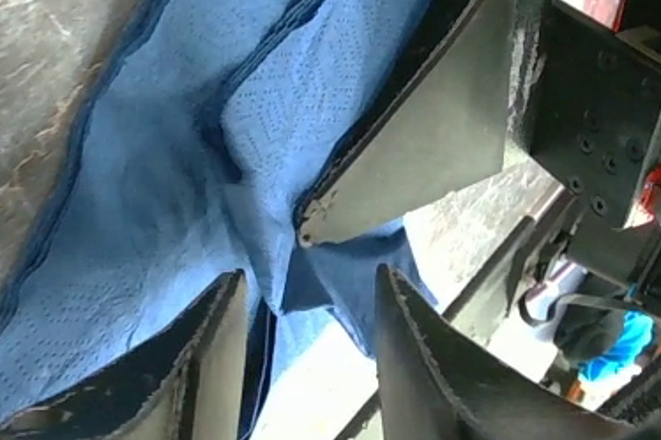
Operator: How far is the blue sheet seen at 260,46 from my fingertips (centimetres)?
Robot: 5.1 centimetres
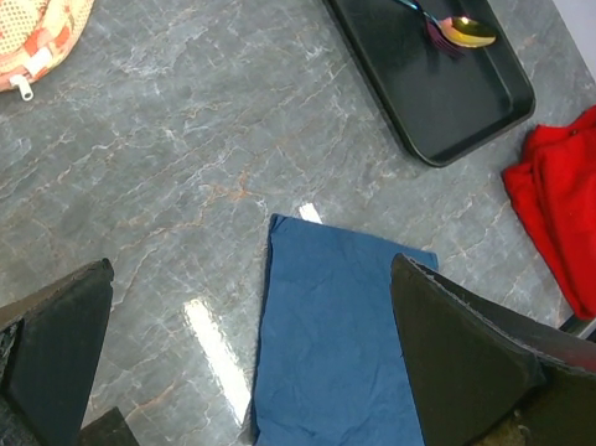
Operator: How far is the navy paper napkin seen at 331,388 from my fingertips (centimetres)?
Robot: 31.5 centimetres
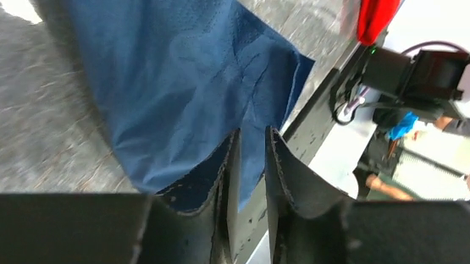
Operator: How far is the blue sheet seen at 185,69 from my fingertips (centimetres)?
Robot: 4.1 centimetres
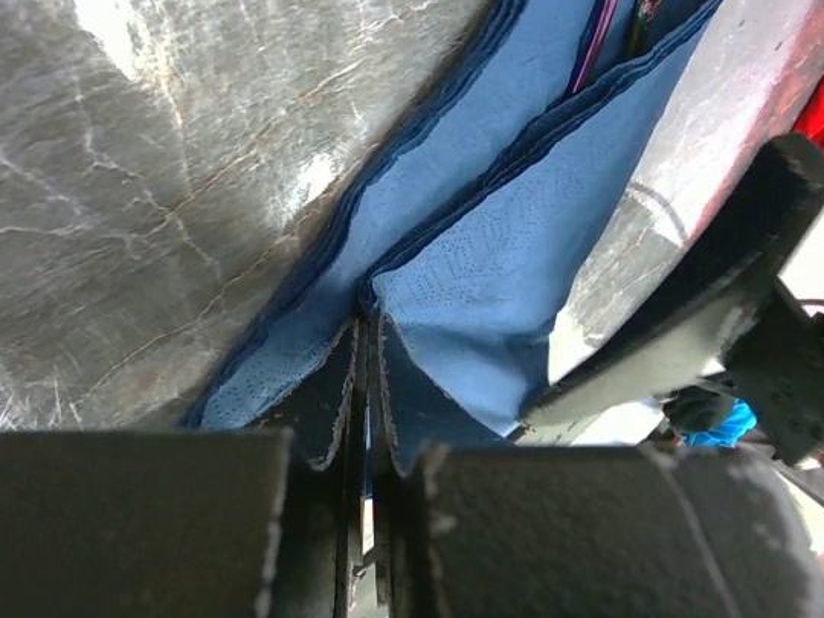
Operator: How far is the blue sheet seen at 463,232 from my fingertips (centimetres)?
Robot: 3.3 centimetres
